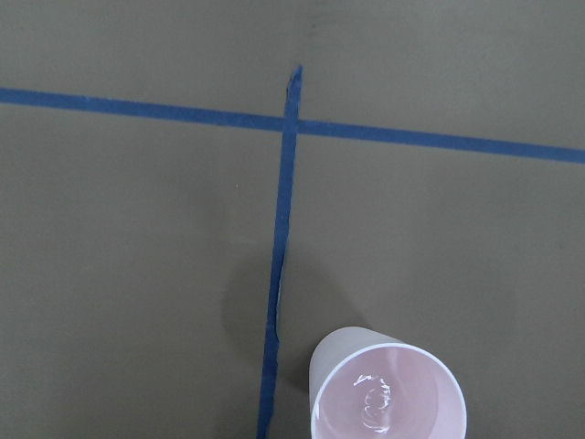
### distance camera the point at (89,226)
No need to be exact. Answer in a sentence.
From the lens, the point at (89,226) is about 11 in away.

### Is the point at (327,351) nearer than 5 in to the camera or not? (yes/no)
no

### Tell me the distance from the viewpoint to the point at (419,41). No need to be exact. Answer in a sentence.
The distance from the camera to the point at (419,41) is 12 in.

### Quick one: depth of the point at (251,63)? No need to be exact. Answer in a sentence.
In this image, the depth of the point at (251,63) is roughly 11 in.

### Find the depth of the point at (9,159). No need to be exact. Answer in a sentence.
From the lens, the point at (9,159) is about 11 in away.

### What's the camera depth reading for the point at (207,279)? No need to be exact. Answer in a sentence.
The camera sees the point at (207,279) at a depth of 11 in.

